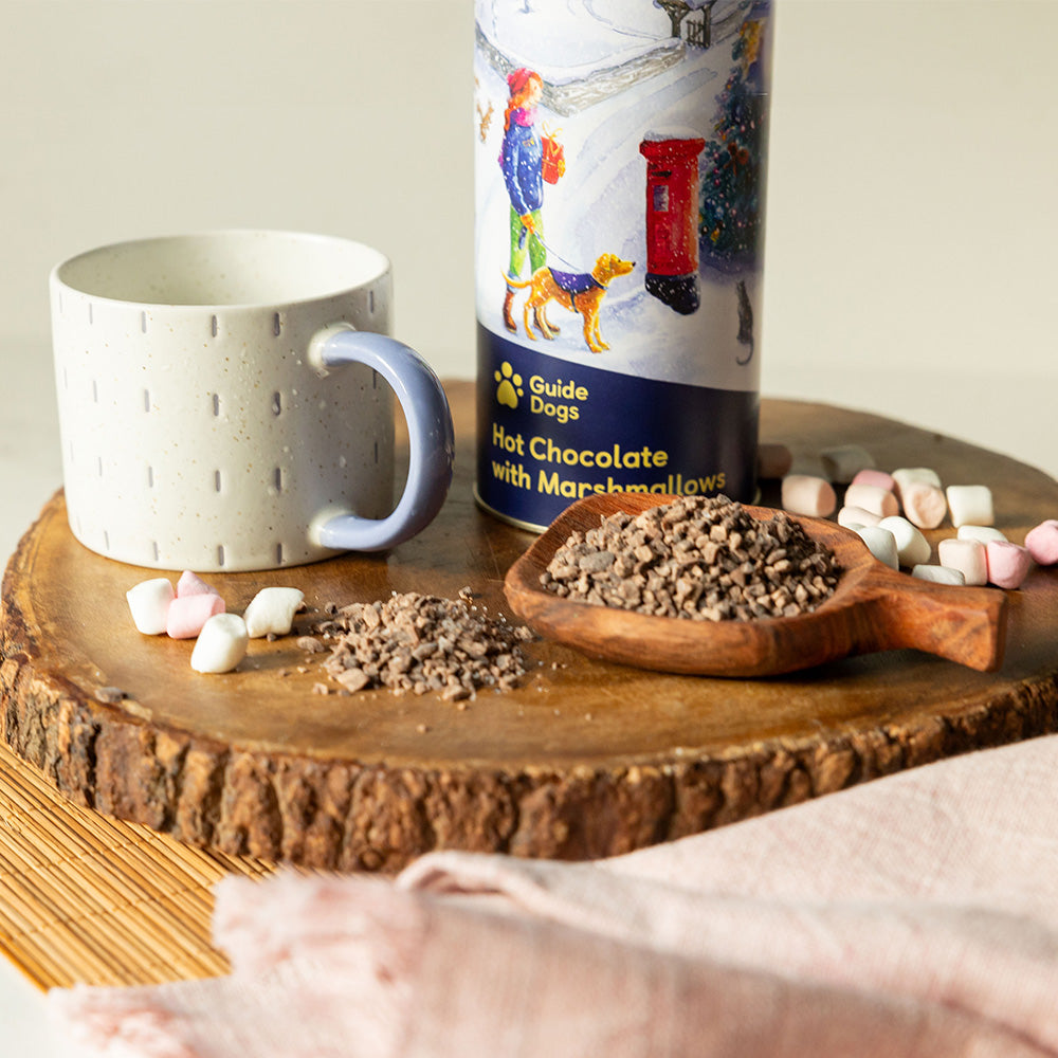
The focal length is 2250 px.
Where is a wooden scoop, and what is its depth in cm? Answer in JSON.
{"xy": [766, 640], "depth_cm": 58.8}
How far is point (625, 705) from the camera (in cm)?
59.5
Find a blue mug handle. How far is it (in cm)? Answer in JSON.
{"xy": [419, 430], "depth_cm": 65.2}
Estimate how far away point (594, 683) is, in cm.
60.7
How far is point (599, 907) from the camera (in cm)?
53.8
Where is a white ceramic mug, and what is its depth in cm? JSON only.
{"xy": [240, 402], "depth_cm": 65.5}
